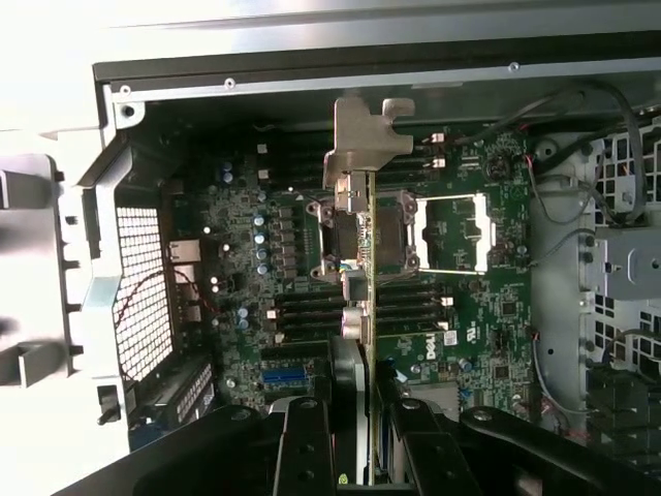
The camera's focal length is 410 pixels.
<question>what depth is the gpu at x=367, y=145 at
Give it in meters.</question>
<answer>About 0.130 meters from the camera.</answer>
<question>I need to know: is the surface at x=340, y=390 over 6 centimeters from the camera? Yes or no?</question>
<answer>Yes</answer>
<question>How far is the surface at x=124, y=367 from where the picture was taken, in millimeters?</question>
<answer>Its depth is about 238 millimeters.</answer>
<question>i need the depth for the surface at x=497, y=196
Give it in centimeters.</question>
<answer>Depth: 35.0 centimeters.</answer>
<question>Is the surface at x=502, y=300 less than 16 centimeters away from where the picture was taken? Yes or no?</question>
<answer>No</answer>
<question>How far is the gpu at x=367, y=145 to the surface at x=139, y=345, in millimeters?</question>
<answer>Around 212 millimeters.</answer>
